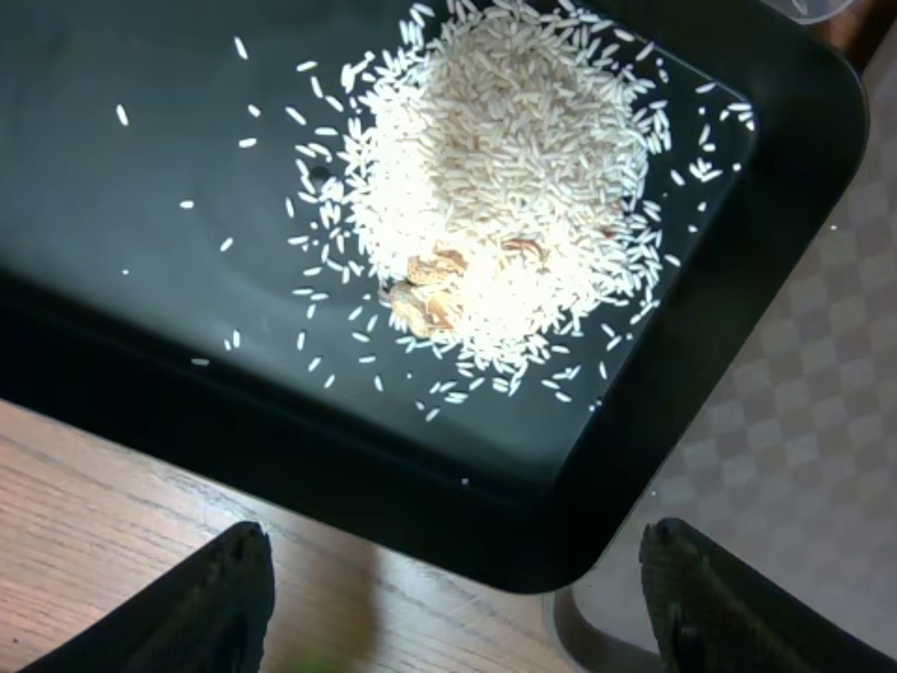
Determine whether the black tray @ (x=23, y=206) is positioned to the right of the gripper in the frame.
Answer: nope
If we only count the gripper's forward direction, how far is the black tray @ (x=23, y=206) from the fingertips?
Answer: 5 inches
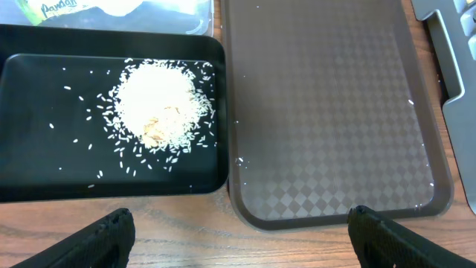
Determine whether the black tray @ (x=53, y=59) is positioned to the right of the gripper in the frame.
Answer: nope
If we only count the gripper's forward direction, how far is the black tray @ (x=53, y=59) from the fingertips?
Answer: 9 inches
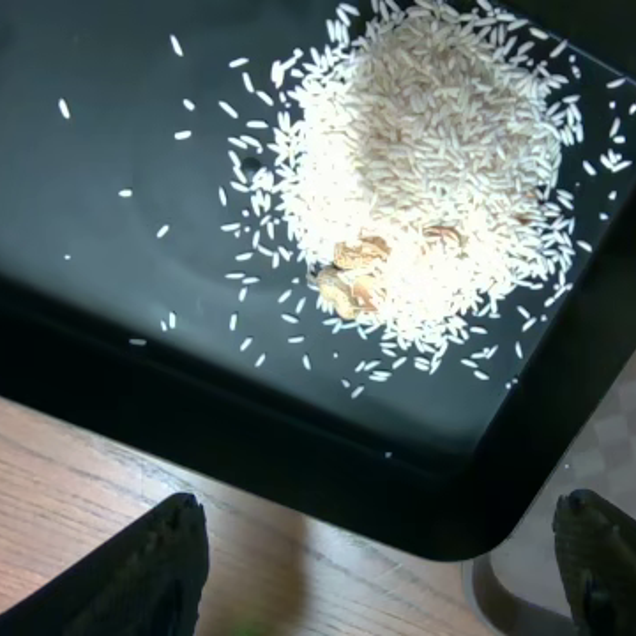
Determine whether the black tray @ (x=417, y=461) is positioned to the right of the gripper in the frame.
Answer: yep
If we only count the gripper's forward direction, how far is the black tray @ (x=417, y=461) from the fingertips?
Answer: 5 inches
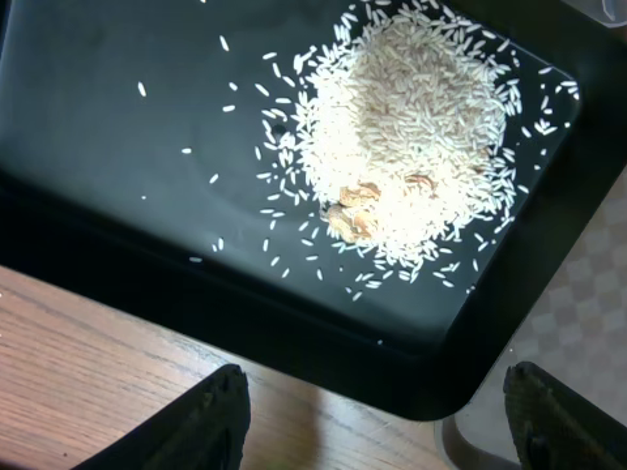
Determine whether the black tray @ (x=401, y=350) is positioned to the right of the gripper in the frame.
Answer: yep
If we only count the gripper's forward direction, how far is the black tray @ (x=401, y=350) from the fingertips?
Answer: 5 inches
